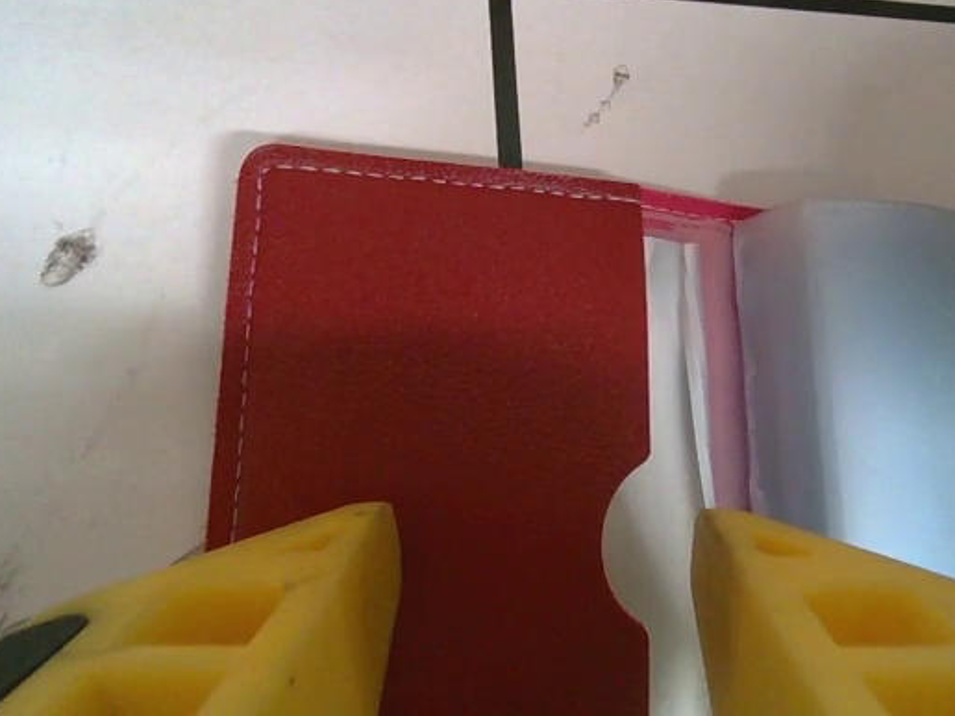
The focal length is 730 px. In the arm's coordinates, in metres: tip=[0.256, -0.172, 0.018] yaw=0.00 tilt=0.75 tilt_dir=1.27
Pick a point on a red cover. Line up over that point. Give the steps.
Red cover: at (435, 332)
Where the gripper would land: (532, 538)
Gap right in the picture ≈ -0.014 m
Gap up in the picture ≈ 0.027 m
Picture right, in the arm's axes = (cos(yaw), sin(yaw)) = (cos(0.00), sin(0.00)) = (1.000, 0.000)
Picture up, in the arm's axes = (-sin(yaw), cos(yaw)) = (0.000, 1.000)
Move = gap right × picture right + gap up × picture up = -0.014 × (1.000, 0.000) + 0.027 × (0.000, 1.000) = (-0.014, 0.027) m
Goal = tip + move = (0.256, -0.172) + (-0.014, 0.027) = (0.242, -0.145) m
Distance to move = √((-0.014)² + 0.027²) = 0.030 m
Lined up to begin with (within 0.02 m)? 0.030 ≥ 0.02, so no
